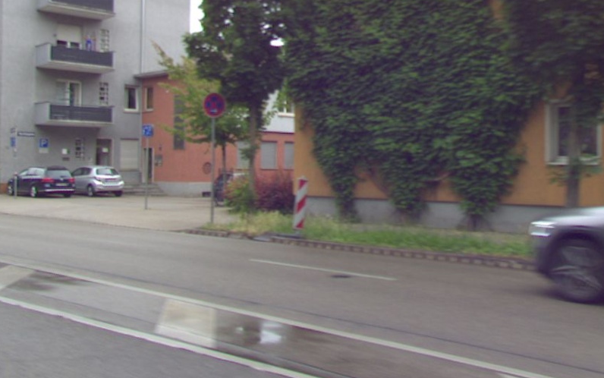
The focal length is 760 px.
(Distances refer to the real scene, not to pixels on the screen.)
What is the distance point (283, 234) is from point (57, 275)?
705 centimetres

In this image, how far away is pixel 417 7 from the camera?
18528 millimetres

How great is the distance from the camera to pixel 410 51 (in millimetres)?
18958

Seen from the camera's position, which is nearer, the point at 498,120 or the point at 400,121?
the point at 498,120

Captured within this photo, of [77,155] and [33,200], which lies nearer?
[33,200]

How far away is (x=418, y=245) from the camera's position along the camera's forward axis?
14300mm

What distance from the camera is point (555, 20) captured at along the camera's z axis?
13.0m

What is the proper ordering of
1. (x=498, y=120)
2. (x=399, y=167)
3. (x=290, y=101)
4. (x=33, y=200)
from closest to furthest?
(x=498, y=120)
(x=399, y=167)
(x=290, y=101)
(x=33, y=200)

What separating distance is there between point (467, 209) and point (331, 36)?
19.8ft

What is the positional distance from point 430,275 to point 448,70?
26.1ft

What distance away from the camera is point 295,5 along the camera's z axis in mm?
17289

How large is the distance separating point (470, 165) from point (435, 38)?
3260 millimetres

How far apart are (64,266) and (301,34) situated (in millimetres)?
8294

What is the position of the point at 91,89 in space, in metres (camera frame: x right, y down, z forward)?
(-11.55, -5.34, 42.29)

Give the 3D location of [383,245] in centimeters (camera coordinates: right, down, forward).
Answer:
(159, 105, 1461)

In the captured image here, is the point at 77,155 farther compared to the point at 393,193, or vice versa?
the point at 77,155

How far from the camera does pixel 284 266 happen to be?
39.8 ft

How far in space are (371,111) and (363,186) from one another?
199 cm

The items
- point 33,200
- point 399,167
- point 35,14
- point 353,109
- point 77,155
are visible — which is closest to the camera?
point 399,167

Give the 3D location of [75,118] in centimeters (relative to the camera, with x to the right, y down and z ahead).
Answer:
(-1175, -358, 4011)

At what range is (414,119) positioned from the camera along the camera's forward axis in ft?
60.9

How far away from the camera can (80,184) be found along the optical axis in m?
38.4

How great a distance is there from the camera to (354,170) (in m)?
20.1
